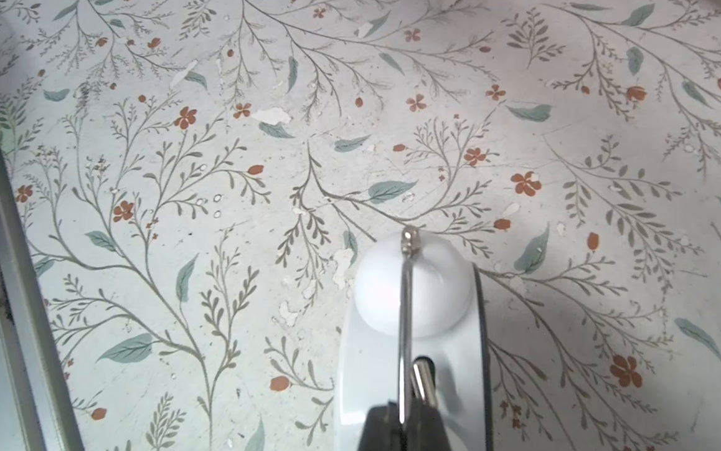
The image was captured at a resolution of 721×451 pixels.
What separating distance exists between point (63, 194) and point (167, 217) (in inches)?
3.78

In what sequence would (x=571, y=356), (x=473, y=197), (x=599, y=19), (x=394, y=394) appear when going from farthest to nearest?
1. (x=599, y=19)
2. (x=473, y=197)
3. (x=571, y=356)
4. (x=394, y=394)

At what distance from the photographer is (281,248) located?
271 mm

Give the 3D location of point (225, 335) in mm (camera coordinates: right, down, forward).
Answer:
(-77, 58, 257)

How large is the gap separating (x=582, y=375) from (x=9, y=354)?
337 millimetres

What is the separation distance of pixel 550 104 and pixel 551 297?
122 mm

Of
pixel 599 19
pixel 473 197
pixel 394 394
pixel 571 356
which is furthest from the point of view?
pixel 599 19

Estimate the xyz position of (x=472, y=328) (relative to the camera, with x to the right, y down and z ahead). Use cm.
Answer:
(3.6, 3.0, 13.0)

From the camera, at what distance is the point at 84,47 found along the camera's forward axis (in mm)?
404

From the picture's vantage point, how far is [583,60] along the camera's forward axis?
26.8 cm

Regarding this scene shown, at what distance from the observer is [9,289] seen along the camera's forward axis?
0.309 m

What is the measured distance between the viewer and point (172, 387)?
0.830 feet

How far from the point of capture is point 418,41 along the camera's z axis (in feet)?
1.022

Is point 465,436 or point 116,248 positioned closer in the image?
point 465,436

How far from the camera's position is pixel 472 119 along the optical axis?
273 millimetres

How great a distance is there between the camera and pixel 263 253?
0.893 feet

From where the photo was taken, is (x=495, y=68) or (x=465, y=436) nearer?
(x=465, y=436)

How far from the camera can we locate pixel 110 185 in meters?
0.326

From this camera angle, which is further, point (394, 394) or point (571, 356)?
point (571, 356)

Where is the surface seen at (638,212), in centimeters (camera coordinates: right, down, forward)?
(15.8, -0.7, 22.2)

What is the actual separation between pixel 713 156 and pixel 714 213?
35 mm

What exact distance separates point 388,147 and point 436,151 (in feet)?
0.108

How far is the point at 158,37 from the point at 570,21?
1.144 feet
